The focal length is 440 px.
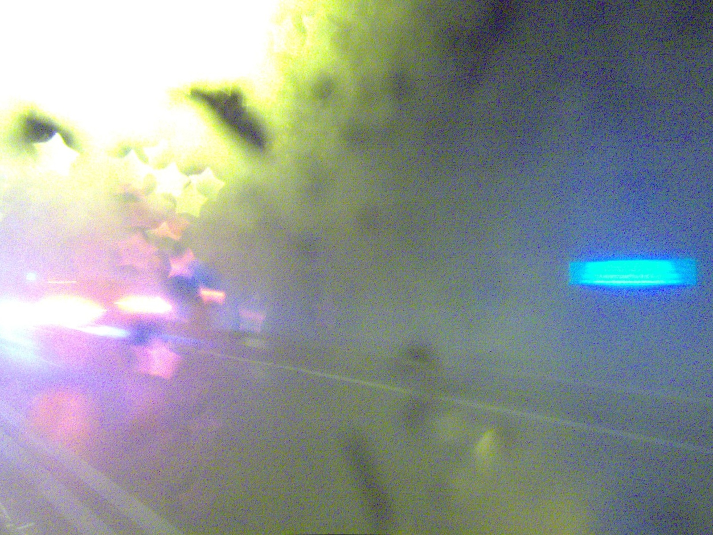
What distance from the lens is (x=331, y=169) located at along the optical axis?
332 inches

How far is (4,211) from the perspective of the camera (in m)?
21.2

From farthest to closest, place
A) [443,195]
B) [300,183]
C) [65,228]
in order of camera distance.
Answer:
[65,228] → [300,183] → [443,195]

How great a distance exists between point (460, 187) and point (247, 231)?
540 centimetres

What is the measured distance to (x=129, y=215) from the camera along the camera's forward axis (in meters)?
14.1

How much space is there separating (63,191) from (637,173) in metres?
17.8

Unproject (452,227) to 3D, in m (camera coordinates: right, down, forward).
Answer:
(1.50, -0.61, 7.06)

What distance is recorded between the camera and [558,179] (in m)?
6.01

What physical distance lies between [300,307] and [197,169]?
465 centimetres

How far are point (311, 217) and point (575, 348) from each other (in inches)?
207

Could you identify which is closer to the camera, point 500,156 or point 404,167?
point 500,156

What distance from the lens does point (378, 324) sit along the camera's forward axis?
7759 millimetres

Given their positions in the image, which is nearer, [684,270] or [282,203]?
[684,270]

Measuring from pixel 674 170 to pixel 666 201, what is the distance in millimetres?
345

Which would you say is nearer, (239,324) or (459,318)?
(239,324)

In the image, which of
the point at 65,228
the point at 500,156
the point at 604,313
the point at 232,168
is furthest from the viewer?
the point at 65,228

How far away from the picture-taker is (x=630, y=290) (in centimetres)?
551

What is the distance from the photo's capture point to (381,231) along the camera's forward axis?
7816 millimetres

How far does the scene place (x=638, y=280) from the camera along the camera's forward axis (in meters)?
5.44

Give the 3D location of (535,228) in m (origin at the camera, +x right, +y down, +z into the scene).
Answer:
(2.48, -0.53, 6.25)

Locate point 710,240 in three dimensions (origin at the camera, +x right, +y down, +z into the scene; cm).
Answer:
(392, -29, 505)

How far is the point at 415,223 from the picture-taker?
7.42m

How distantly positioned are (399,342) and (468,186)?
8.78 ft
